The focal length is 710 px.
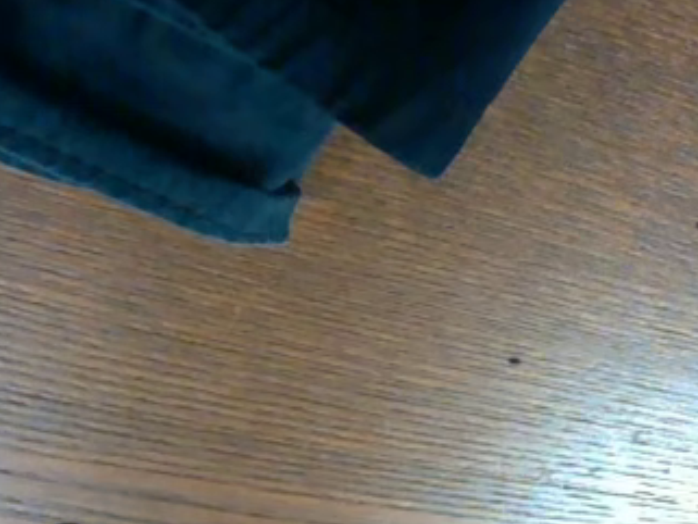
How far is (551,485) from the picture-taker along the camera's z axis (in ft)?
0.574

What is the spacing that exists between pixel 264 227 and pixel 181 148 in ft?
0.059

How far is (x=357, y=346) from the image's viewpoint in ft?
0.525

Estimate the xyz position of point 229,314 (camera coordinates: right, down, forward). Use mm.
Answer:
(-25, 11, 156)

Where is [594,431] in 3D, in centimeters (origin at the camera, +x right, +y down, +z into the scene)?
(6.2, 4.3, 17.0)

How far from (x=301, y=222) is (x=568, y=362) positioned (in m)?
0.071

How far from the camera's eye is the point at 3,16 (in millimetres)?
106

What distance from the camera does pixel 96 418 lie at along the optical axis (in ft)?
0.536

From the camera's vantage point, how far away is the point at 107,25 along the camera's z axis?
0.106m

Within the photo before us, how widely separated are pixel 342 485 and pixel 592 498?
0.218ft

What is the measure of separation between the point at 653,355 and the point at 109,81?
13.0 centimetres

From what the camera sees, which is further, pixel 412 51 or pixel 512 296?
pixel 512 296

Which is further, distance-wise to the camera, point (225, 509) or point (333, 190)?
point (225, 509)

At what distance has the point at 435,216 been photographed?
5.93 inches

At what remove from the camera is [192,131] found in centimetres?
11.2

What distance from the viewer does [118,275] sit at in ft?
0.501

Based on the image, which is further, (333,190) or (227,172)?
(333,190)

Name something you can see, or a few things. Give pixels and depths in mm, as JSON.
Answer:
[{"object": "navy cloth", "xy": [181, 27], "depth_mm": 104}]
